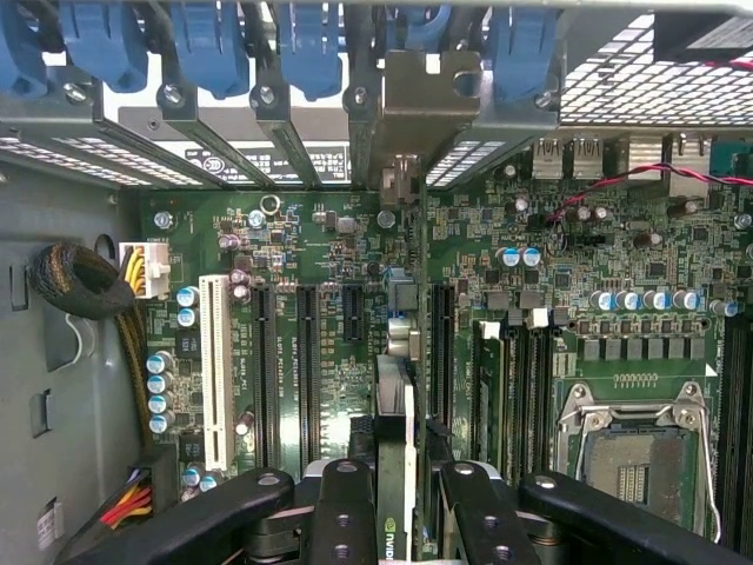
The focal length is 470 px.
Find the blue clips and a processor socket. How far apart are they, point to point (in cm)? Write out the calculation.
Blue clips: at (308, 48), depth: about 8.7 cm
Processor socket: at (635, 453), depth: about 22.3 cm
Offset in the image plane: about 18.8 cm
Depth offset = 22.3 - 8.7 = 13.6 cm
Straight-line distance = sqrt(offset in the image plane^2 + depth offset^2) = sqrt(18.8^2 + 13.6^2) = 23.2 cm
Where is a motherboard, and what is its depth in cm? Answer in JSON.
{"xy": [319, 236], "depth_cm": 21.1}
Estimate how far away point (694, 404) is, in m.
0.223
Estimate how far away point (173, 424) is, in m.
0.210
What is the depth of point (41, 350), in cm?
15.3
